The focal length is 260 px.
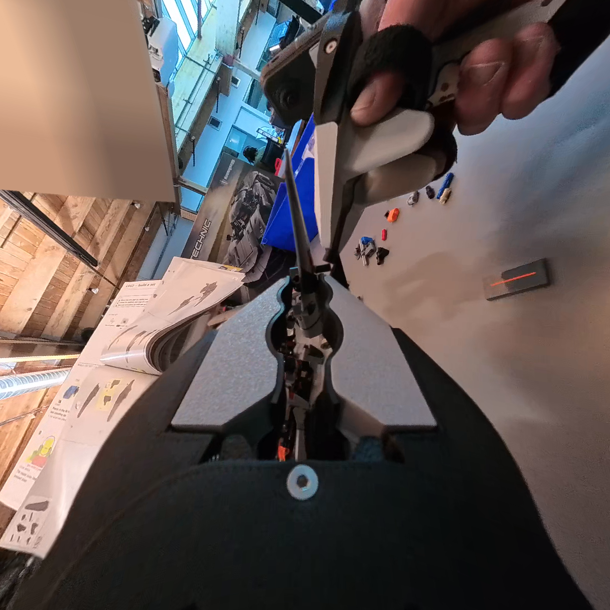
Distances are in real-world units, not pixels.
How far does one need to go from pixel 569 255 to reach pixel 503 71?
9.5 centimetres

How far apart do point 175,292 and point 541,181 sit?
1.833 feet

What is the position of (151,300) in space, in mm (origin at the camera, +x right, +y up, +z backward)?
(-331, 11, -552)

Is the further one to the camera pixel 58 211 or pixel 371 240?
pixel 58 211

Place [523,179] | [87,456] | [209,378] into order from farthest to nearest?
[87,456] > [523,179] > [209,378]

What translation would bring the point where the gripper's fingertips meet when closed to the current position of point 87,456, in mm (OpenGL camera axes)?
(-317, -237, -221)

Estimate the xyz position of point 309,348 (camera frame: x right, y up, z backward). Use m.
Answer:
(0.006, -0.058, -0.339)

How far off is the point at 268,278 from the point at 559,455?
588 mm

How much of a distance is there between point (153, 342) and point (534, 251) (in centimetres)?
43.1

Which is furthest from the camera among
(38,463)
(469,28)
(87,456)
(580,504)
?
(38,463)

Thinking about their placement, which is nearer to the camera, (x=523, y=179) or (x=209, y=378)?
(x=209, y=378)

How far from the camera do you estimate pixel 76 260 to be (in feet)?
15.343

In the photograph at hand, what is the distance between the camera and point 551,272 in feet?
0.453

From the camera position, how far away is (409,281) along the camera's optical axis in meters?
0.241

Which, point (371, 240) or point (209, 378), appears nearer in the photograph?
point (209, 378)

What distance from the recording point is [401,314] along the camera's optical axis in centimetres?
23.5

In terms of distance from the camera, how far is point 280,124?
3.516 metres

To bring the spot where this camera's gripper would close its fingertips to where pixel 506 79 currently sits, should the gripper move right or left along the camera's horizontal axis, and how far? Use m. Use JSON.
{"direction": "right", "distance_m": 0.099}

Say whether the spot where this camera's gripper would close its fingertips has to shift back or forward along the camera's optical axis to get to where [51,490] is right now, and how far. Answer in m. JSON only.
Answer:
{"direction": "forward", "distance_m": 0.223}

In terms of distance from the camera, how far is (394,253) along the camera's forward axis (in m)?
0.277

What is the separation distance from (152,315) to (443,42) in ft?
1.792

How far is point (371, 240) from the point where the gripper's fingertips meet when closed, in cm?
20.3

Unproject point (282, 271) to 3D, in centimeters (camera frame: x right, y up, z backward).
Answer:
(-5.7, 8.6, -66.4)

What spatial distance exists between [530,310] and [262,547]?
0.552 ft

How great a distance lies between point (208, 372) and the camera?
0.077 meters

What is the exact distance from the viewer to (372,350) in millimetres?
85

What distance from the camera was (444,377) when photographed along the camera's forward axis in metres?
0.075
